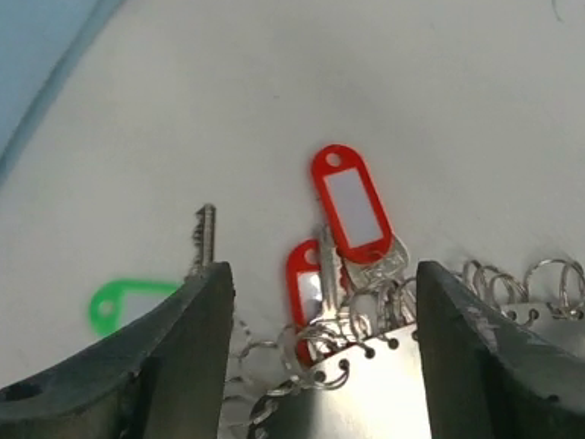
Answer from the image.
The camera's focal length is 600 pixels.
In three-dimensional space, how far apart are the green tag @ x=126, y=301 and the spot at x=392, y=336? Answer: 9.7 centimetres.
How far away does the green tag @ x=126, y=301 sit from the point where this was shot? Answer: 21.7 centimetres.
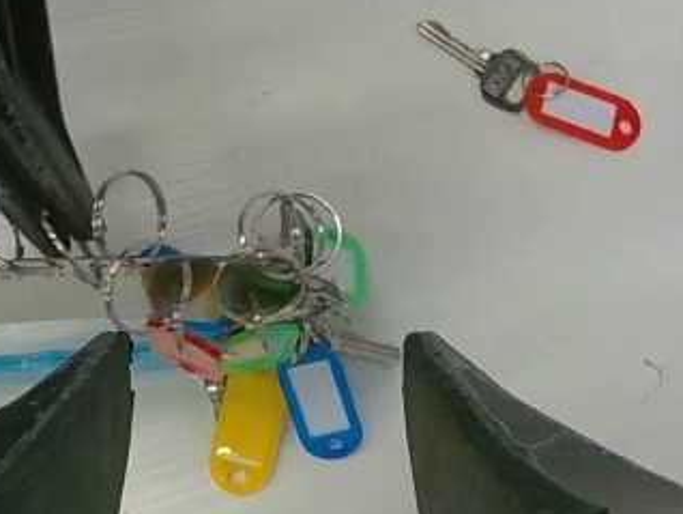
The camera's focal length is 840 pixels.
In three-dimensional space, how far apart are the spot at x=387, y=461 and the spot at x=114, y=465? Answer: 18.3 centimetres.
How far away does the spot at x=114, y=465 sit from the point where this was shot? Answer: 12.7 centimetres.
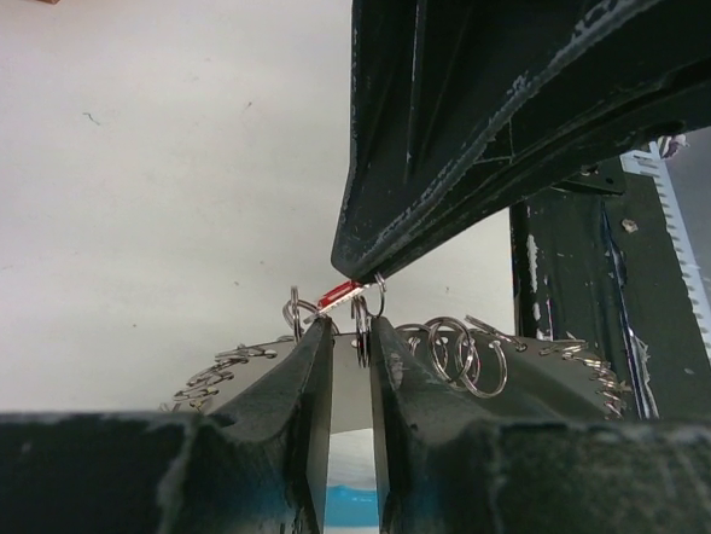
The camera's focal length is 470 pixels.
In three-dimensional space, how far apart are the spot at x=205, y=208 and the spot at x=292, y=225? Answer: 5.7 centimetres.
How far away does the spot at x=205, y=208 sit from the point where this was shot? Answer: 30.3 centimetres.
